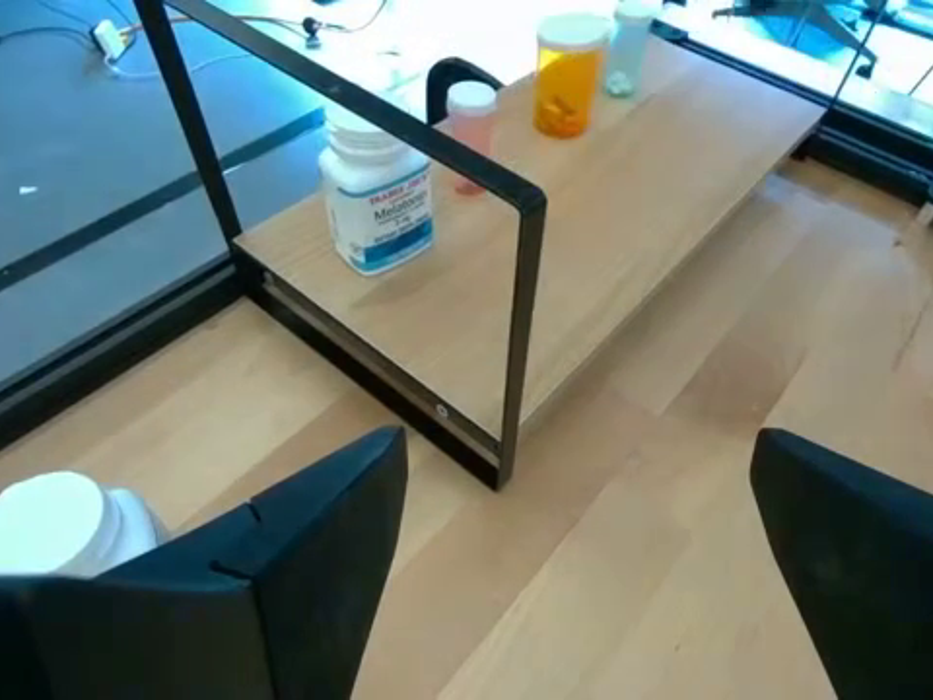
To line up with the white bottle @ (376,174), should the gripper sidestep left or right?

Left

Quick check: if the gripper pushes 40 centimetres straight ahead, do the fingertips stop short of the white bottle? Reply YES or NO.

NO

